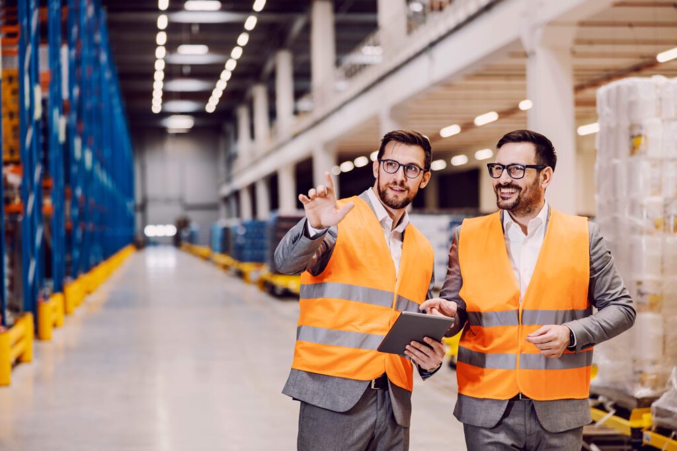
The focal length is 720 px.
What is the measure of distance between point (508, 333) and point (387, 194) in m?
0.68

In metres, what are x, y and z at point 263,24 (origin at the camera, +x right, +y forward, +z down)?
(-2.94, 28.30, -7.89)

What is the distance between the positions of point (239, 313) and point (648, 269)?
9.98 metres

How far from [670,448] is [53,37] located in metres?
11.1

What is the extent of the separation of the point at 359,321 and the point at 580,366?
847 millimetres

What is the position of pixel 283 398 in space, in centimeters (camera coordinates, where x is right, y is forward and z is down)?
(-53, 694, 166)

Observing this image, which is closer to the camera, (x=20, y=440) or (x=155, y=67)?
(x=20, y=440)

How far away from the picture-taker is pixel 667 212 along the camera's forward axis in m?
4.77

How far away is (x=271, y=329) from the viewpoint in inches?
458

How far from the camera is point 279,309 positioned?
14562 mm

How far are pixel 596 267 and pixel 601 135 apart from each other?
107 inches

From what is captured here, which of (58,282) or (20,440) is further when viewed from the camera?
(58,282)

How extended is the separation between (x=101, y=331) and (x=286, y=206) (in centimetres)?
1682

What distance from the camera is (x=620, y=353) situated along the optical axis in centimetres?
483

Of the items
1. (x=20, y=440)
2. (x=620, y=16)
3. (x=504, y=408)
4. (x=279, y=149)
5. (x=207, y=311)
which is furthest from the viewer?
(x=279, y=149)

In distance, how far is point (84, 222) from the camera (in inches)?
731

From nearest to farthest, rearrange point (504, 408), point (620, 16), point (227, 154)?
point (504, 408) < point (620, 16) < point (227, 154)

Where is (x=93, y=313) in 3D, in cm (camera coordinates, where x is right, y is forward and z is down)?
(-460, 1359, 166)

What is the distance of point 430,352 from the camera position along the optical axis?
259 centimetres

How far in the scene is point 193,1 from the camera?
81.8 ft

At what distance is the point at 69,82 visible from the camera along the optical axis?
1455 centimetres

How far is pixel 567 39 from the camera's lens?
9273 mm

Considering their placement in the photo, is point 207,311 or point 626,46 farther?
point 207,311
